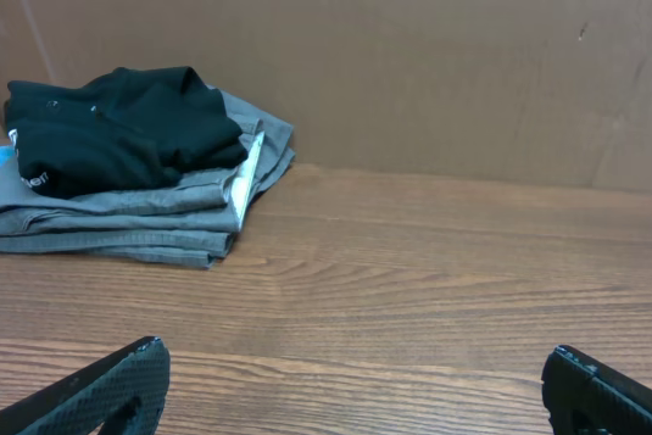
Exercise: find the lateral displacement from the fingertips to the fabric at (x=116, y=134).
Left by 24.1 cm.

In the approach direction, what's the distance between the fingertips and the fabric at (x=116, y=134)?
31.5 cm.

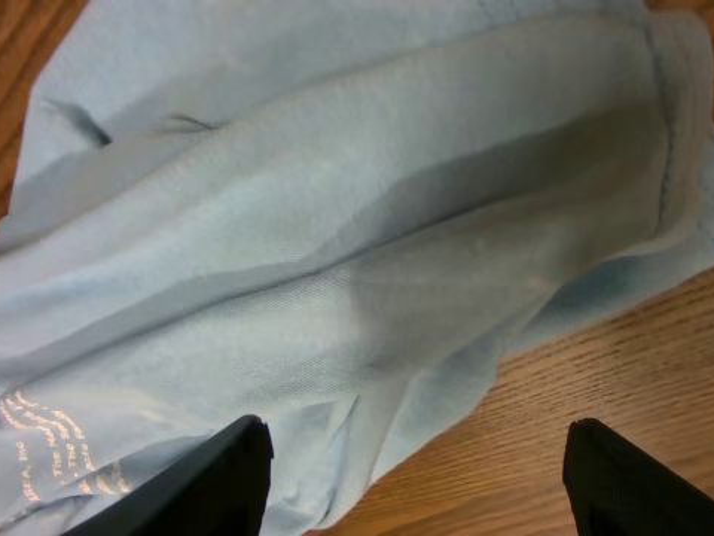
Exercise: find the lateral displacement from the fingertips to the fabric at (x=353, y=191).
Left by 1.9 cm.

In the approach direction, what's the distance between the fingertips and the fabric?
6.8 cm.

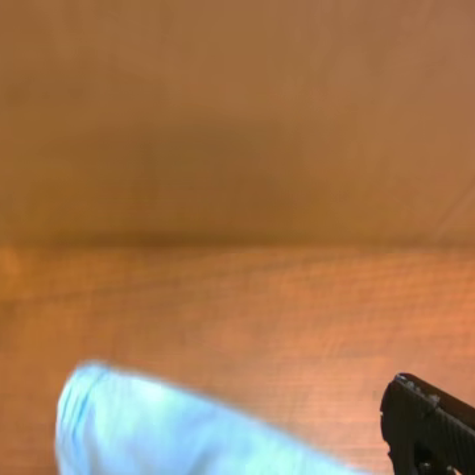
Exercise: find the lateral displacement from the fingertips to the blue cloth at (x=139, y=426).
Left by 2.4 cm.

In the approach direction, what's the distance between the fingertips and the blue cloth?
9.9 cm.

